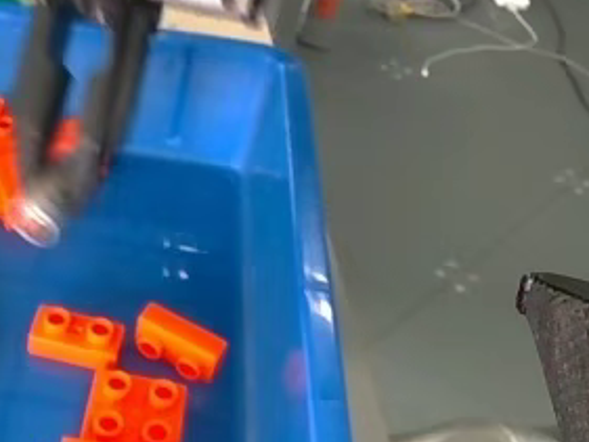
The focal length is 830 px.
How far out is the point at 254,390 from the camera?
0.279 m

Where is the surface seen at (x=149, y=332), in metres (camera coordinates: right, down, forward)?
(-0.051, 0.038, 0.285)

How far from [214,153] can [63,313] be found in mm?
121

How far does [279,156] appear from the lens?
0.323 meters

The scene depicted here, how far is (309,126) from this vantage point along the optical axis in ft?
1.061

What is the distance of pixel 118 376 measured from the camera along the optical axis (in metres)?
0.268

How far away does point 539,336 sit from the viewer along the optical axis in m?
0.107

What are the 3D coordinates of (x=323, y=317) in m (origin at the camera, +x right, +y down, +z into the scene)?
(0.008, 0.028, 0.250)

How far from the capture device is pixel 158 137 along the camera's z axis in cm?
36.4

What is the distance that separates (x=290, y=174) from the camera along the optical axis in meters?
0.300

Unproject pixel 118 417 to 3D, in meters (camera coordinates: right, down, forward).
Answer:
(-0.056, 0.062, 0.256)

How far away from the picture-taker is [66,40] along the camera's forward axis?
0.246m

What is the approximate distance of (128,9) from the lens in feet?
0.750

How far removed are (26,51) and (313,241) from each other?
0.356ft
